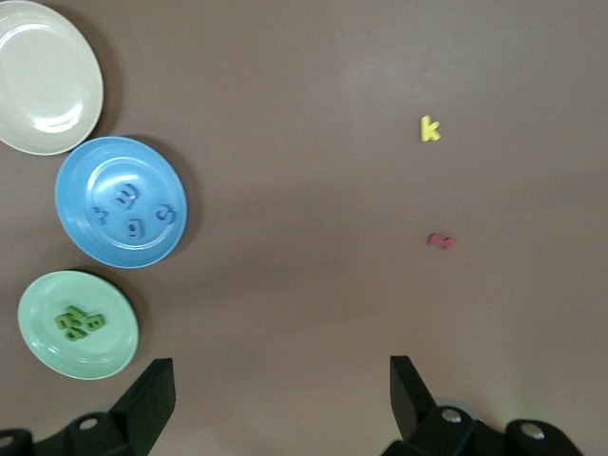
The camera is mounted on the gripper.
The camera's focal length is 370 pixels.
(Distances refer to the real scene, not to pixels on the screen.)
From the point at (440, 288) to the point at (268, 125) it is 35.8 centimeters.
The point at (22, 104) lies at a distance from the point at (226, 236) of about 35.1 centimeters.
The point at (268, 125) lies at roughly 52.3 centimeters from the camera.
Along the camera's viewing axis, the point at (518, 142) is 50.8 centimeters out.
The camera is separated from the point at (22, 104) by 53.1 centimeters.
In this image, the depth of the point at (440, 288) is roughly 57.1 centimeters.
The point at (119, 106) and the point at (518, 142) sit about 56.9 centimeters from each other.
